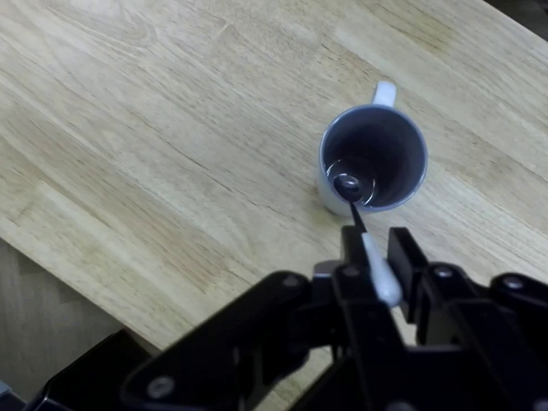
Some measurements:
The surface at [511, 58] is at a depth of 45.4 cm.
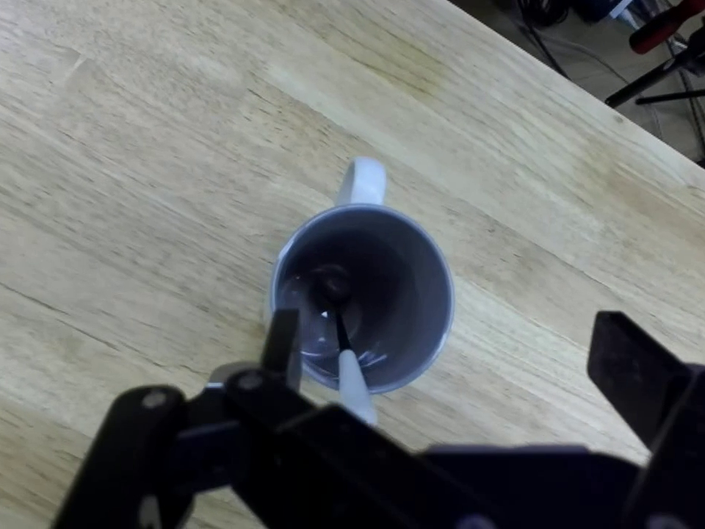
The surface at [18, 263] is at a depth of 32.1 cm.
